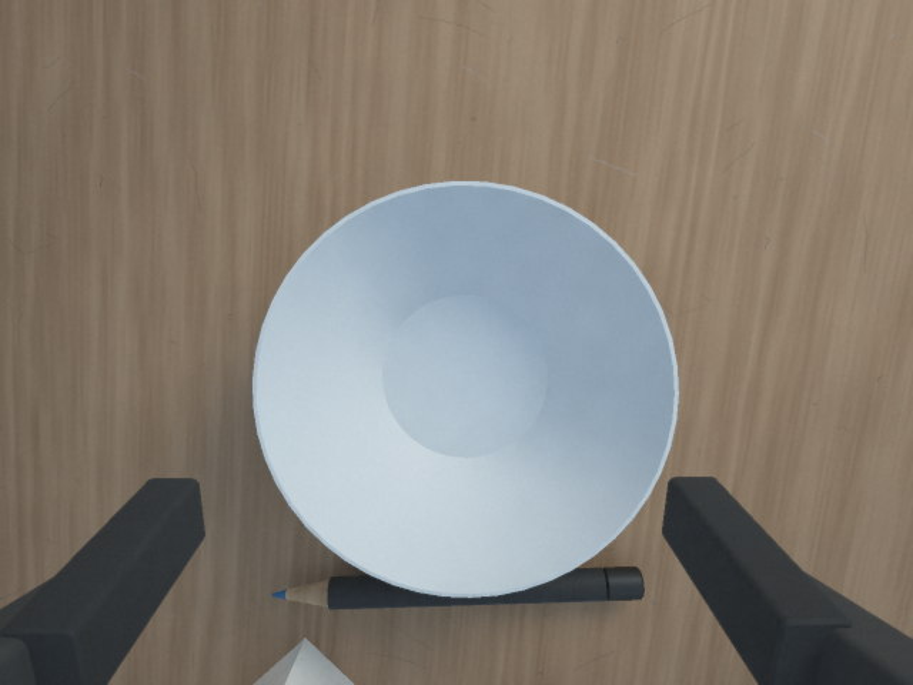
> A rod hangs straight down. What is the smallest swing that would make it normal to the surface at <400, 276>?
Around 43°.
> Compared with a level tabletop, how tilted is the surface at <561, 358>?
Around 42°.
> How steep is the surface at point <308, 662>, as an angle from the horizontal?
Around 90°.
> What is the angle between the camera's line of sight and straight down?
Around 8°.
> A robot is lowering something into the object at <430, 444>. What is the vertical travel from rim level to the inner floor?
Around 3.0 centimeters.
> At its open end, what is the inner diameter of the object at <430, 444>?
Around 11.6 centimeters.
